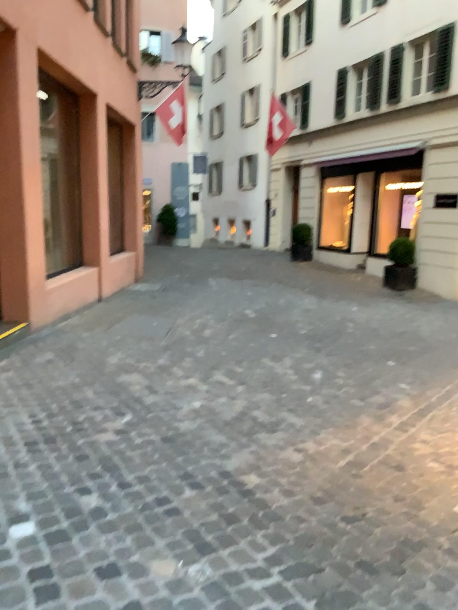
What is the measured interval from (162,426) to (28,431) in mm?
807

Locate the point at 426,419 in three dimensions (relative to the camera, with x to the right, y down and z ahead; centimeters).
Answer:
(160, 98, 410)

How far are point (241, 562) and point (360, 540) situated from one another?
59 cm

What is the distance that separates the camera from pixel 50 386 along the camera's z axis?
12.7ft

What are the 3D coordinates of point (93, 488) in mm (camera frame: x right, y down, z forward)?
(-642, 906, 2422)

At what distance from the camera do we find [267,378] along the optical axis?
4828mm

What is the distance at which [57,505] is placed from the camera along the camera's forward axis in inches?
88.6

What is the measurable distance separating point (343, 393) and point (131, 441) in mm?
2294

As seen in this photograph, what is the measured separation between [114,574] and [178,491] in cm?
69

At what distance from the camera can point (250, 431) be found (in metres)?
3.43

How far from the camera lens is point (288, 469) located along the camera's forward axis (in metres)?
2.92

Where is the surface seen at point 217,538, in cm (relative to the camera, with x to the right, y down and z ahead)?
(-5, 100, 212)

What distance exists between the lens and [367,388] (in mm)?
4859

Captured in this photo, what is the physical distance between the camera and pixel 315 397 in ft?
14.5

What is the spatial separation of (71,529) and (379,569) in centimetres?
125

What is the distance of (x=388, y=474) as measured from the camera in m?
3.01

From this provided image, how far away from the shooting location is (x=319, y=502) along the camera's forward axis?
8.40ft
